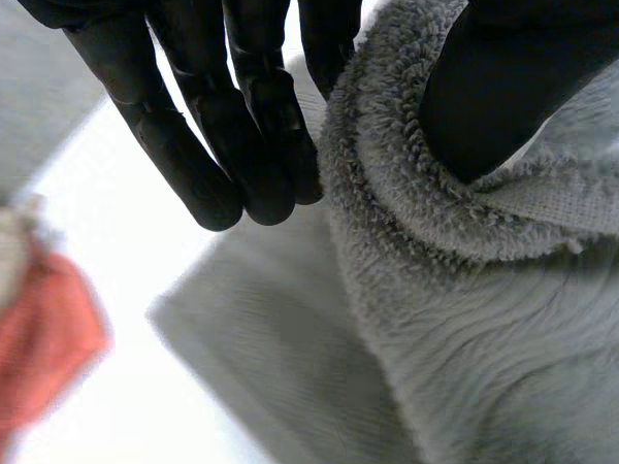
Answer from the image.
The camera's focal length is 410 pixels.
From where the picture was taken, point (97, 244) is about 39.5 centimetres away.
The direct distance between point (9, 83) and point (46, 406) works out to 41.4 centimetres.
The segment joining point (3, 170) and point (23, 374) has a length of 35.4 centimetres.
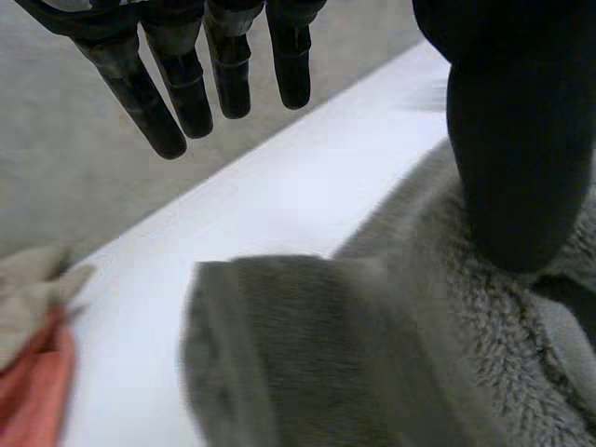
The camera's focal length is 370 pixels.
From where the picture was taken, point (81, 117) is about 52.3 centimetres away.
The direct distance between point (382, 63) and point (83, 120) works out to 56.4 centimetres.
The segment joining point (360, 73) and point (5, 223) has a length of 66.0 centimetres.
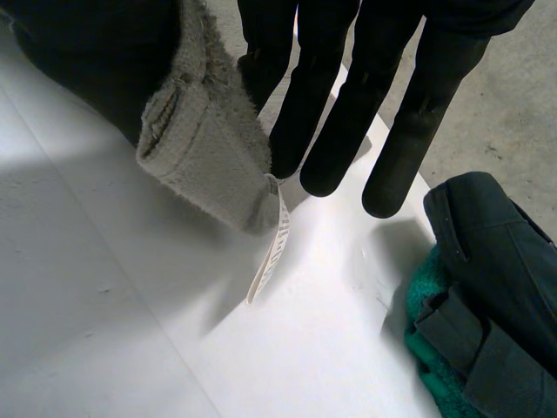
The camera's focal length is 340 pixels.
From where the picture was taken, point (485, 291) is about 21.4 centimetres away.
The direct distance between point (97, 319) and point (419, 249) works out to 32.0 centimetres.
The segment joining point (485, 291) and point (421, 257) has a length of 13.6 centimetres.
